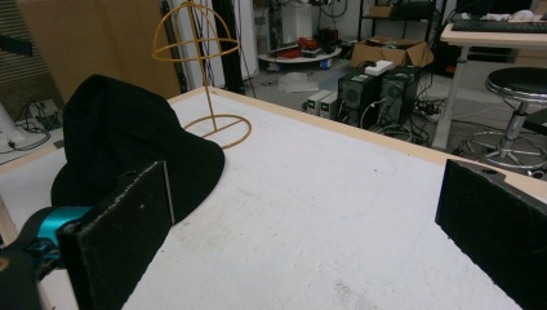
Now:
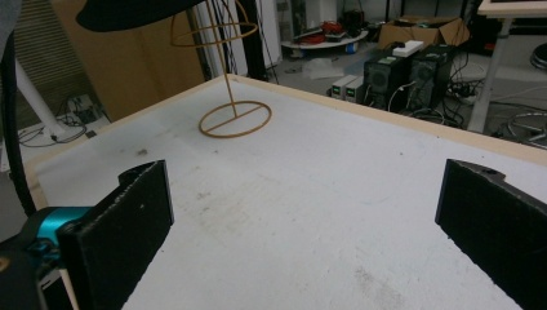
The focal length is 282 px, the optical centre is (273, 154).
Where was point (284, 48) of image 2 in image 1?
[261, 61]
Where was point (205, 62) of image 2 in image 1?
[181, 71]
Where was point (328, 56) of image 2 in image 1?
[303, 70]
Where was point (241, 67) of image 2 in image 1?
[219, 79]
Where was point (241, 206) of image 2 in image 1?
[222, 220]
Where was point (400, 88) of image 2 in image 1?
[371, 104]
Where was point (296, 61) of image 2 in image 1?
[272, 74]
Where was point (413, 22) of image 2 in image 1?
[383, 43]
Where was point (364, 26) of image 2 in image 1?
[338, 44]
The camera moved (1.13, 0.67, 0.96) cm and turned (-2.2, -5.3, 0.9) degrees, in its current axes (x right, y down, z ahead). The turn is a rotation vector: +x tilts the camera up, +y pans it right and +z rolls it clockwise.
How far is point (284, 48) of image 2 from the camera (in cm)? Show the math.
Match in image 1: (261, 61)
Lens distortion: small
Corrected for the turn = (261, 61) rotated by (2.2, 5.3, -0.9) degrees = (286, 49)
Shift in x = 286 − 284 = 2 px, too small to triangulate
Depth ≈ 328.4 cm
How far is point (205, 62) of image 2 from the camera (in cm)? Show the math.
Match in image 1: (181, 71)
Lens distortion: small
Corrected for the turn = (181, 71) rotated by (2.2, 5.3, -0.9) degrees = (207, 63)
Shift in x = 207 − 205 = 2 px, too small to triangulate
Depth ≈ 224.0 cm
